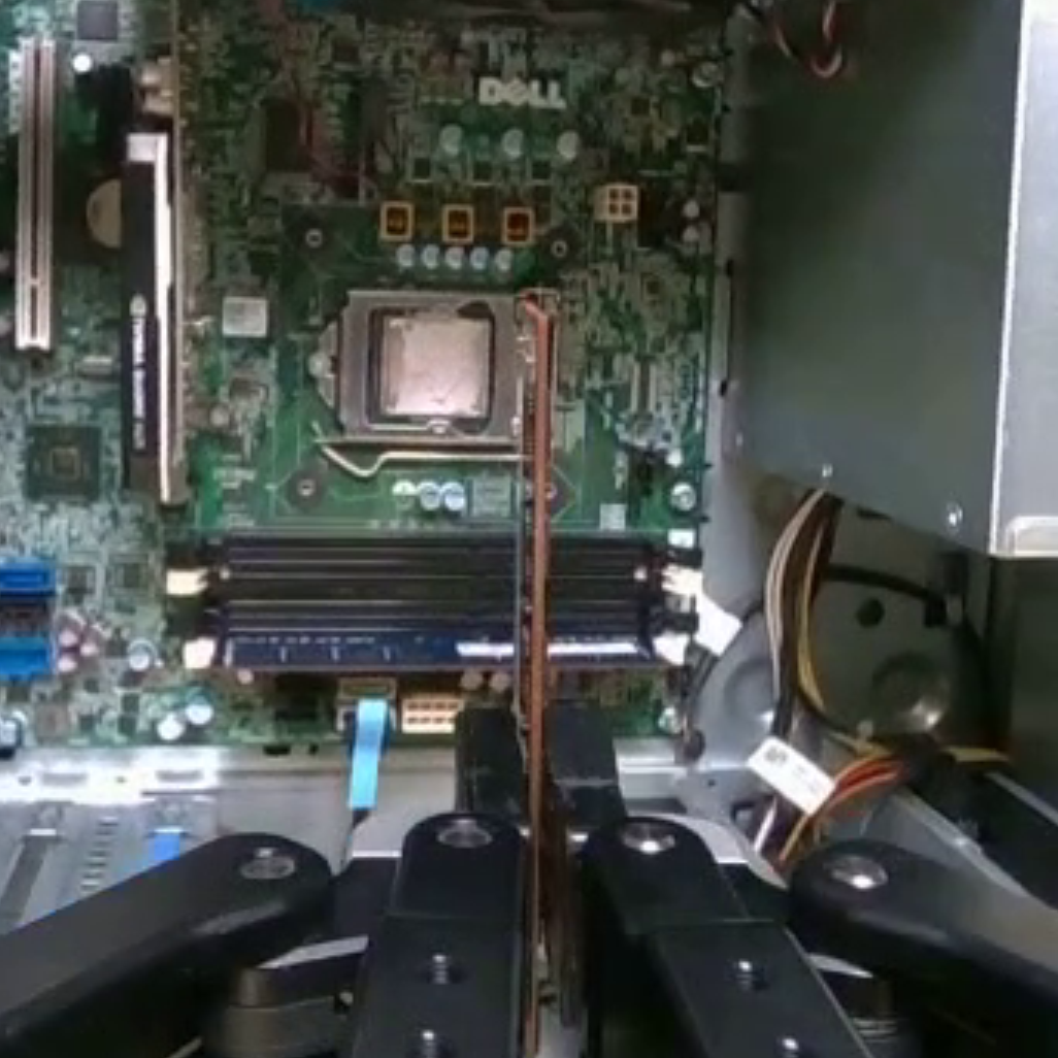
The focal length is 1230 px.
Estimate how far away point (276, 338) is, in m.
0.367
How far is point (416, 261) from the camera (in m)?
0.370
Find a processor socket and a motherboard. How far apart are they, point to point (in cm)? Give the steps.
Processor socket: at (422, 363), depth ≈ 36.8 cm
Motherboard: at (224, 242), depth ≈ 36.3 cm
Gap across the image ≈ 6.9 cm
Depth gap = 36.8 - 36.3 = 0.5 cm
Distance = sqrt(gap across the image^2 + depth gap^2) = sqrt(6.9^2 + 0.5^2) = 6.9 cm
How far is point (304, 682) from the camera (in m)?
0.374
